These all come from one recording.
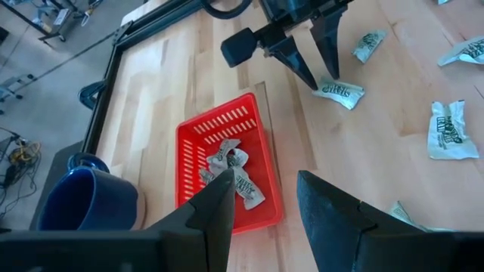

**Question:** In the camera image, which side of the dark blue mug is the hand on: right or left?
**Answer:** right

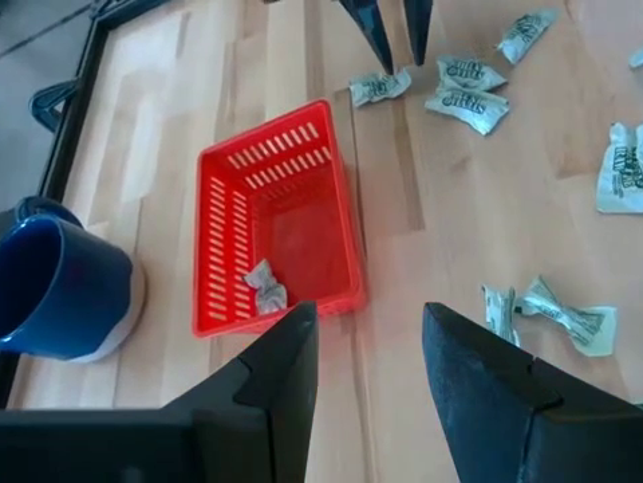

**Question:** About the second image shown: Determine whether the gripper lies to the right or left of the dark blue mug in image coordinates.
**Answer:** right

